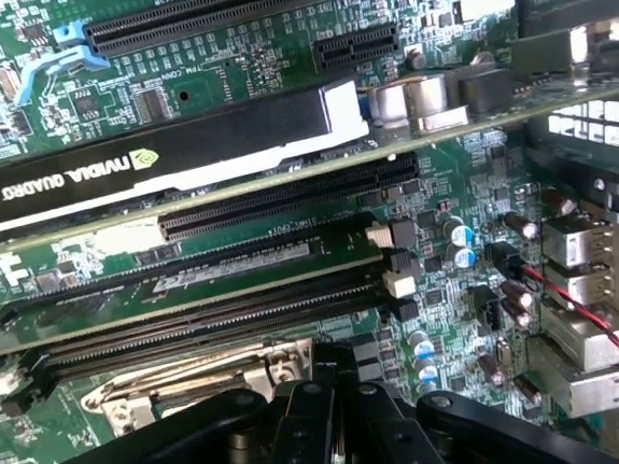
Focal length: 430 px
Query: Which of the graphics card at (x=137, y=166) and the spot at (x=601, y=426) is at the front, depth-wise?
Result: The graphics card at (x=137, y=166) is in front.
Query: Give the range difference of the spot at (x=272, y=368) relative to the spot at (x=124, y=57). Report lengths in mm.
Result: Close to 40 millimetres.
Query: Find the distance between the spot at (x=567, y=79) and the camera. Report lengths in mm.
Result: Around 99 millimetres.
